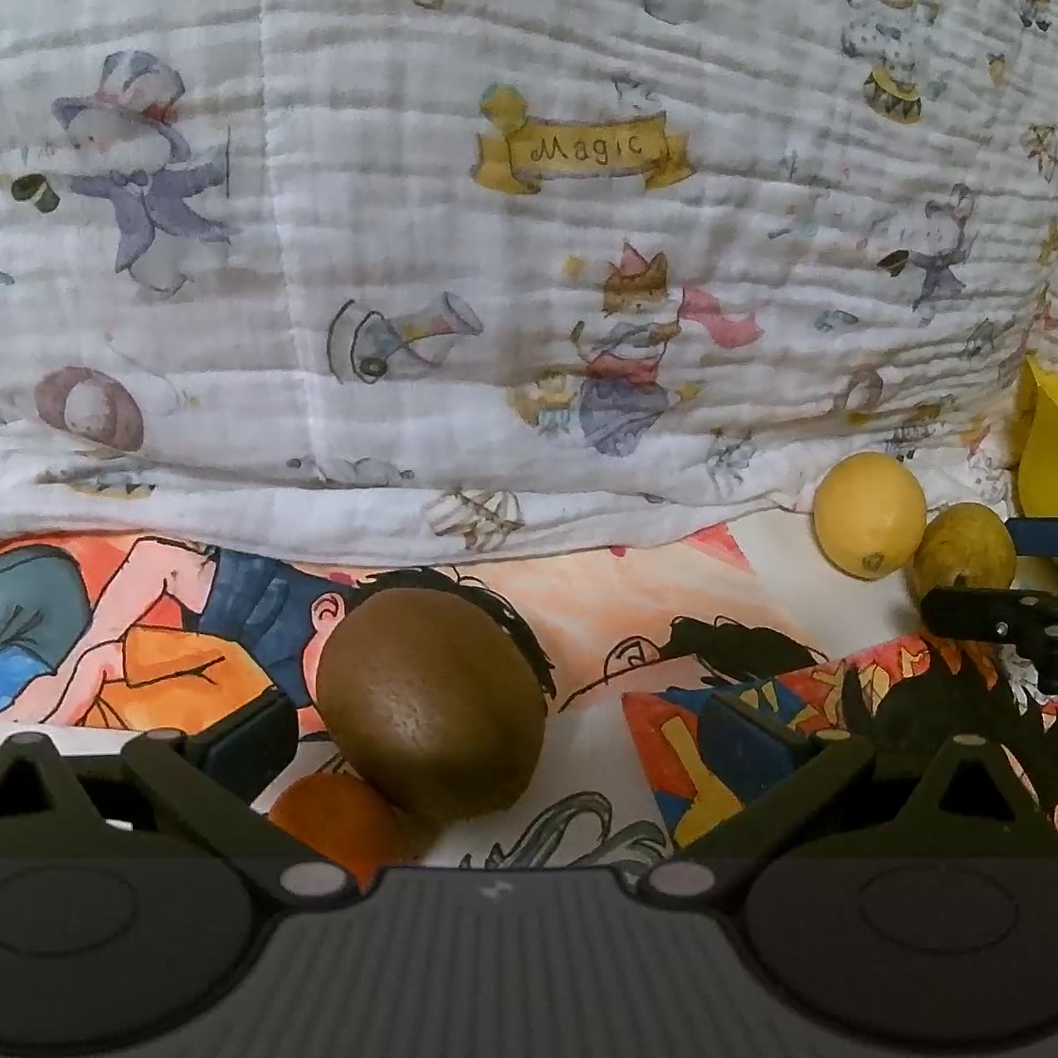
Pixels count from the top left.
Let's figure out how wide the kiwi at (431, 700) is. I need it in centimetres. around 6.4 cm
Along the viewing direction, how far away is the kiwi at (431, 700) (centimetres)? around 14.3 cm
